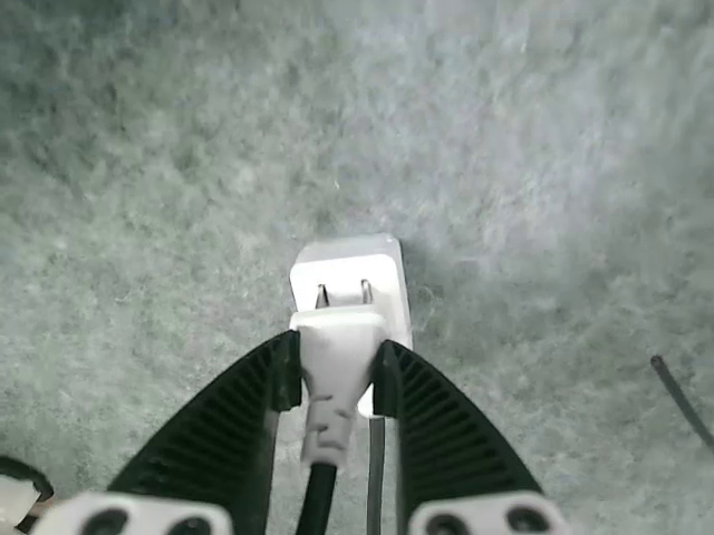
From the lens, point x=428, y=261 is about 0.14 m away.
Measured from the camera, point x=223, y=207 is 0.14 m away.
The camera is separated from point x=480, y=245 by 0.13 m.
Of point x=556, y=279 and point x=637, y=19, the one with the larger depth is point x=556, y=279.
